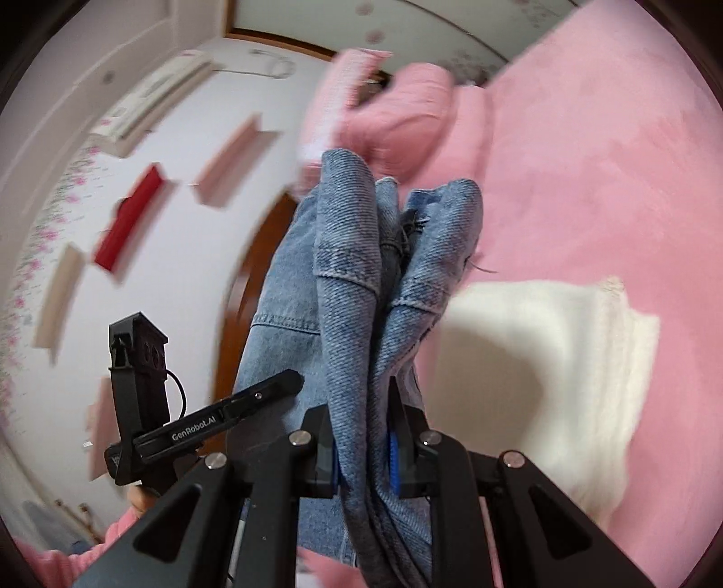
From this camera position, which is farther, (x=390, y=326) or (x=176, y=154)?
(x=176, y=154)

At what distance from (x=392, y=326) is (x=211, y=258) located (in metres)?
1.055

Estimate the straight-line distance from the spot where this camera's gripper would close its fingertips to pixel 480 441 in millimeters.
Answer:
175

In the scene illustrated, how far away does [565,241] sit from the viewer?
0.300 meters

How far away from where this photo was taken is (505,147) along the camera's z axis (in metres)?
0.552

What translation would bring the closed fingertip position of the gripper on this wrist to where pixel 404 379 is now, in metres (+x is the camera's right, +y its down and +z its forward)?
(0.015, -0.010, -0.024)

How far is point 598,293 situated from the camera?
0.644ft

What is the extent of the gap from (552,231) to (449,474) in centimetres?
40.8

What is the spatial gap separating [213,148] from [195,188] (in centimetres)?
31.2

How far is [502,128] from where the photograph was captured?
1.962 feet

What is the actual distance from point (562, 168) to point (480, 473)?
0.504 meters

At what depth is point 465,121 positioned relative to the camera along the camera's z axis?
26.81 inches

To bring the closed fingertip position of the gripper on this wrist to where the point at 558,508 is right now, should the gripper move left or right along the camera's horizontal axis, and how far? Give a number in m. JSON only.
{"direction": "right", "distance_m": 0.048}

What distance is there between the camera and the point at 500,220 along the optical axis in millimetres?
474

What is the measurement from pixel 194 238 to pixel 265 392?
105.7 cm

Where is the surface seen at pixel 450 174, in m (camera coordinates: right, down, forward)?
(0.242, -0.380, 0.675)

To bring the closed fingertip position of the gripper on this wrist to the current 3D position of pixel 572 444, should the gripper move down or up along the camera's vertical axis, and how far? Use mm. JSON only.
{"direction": "down", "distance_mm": 73}

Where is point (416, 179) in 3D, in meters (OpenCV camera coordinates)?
(0.158, -0.388, 0.736)

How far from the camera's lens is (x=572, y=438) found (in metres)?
0.162

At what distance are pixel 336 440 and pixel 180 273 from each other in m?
1.089

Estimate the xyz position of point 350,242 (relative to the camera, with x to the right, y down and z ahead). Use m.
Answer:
(-0.004, -0.023, 0.091)

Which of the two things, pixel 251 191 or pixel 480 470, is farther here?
pixel 251 191

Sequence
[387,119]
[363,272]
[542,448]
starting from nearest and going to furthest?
1. [363,272]
2. [542,448]
3. [387,119]

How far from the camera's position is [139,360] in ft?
0.496

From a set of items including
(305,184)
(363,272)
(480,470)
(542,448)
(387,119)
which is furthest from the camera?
(305,184)

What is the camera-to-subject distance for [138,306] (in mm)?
816
